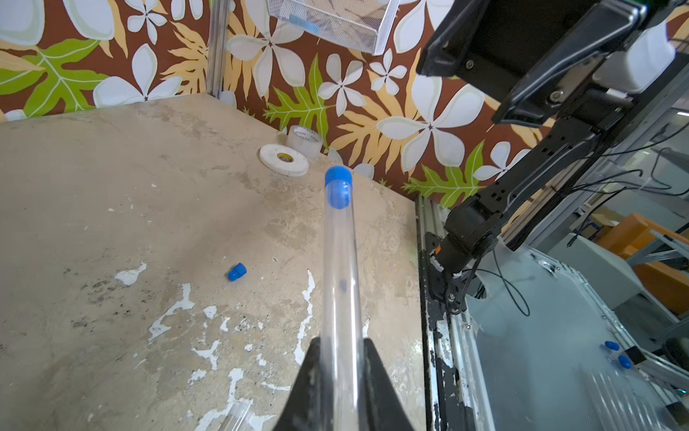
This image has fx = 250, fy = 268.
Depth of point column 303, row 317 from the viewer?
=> 32.5 cm
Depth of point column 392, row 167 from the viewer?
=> 76.1 cm
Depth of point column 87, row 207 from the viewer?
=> 31.4 cm
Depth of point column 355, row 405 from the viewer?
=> 6.4 cm
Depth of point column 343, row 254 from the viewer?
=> 10.1 cm
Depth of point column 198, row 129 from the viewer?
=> 56.1 cm
